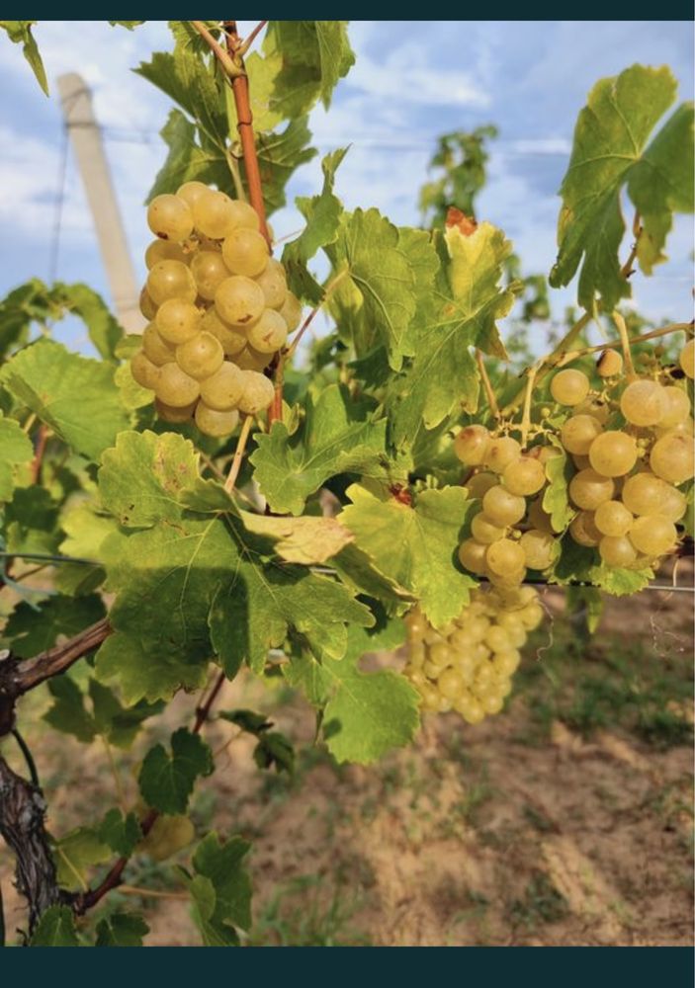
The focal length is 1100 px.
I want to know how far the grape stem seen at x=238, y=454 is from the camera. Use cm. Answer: 40.8 centimetres
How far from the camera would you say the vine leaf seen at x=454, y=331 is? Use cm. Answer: 42.1 centimetres
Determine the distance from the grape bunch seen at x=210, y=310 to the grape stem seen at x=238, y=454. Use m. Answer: 0.055 metres
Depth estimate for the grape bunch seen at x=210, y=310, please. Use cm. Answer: 41.0 centimetres
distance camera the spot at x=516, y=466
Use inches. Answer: 15.7 inches
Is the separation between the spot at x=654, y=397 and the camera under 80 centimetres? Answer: yes
